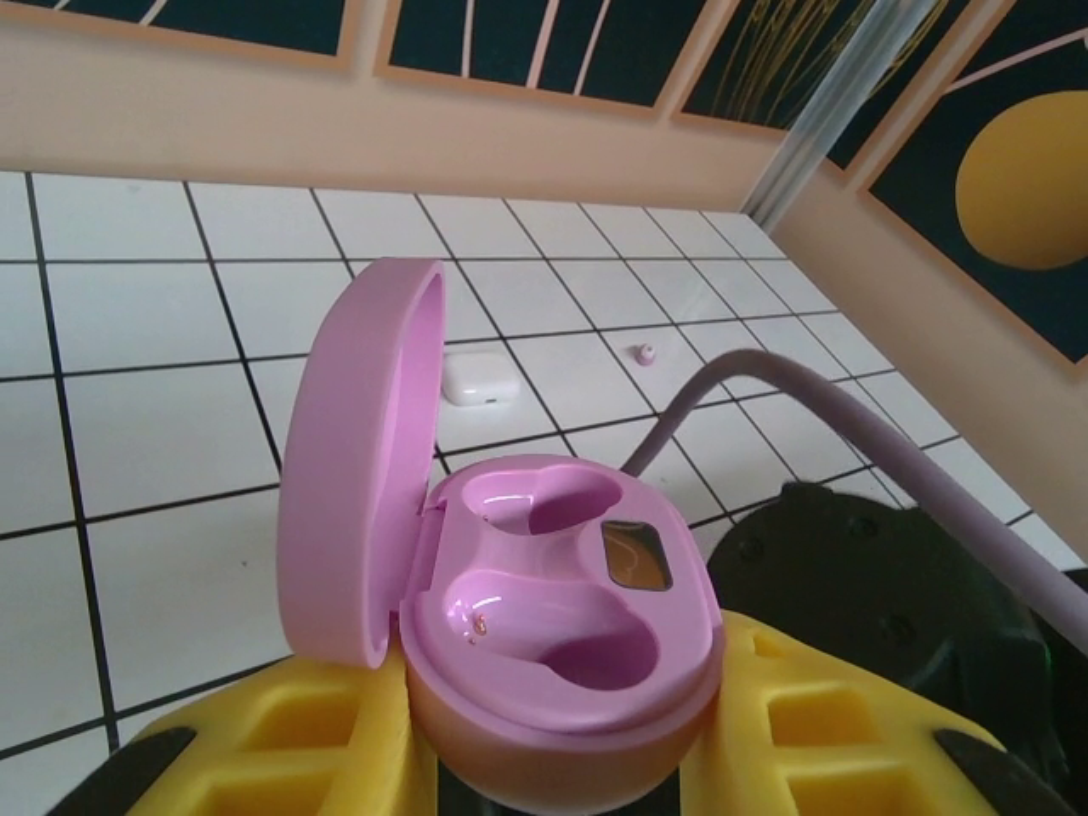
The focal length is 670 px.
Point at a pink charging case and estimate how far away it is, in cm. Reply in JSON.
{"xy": [541, 587], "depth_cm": 8.5}
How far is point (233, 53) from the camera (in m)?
0.48
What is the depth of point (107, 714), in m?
0.28
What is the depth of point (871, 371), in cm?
75.2
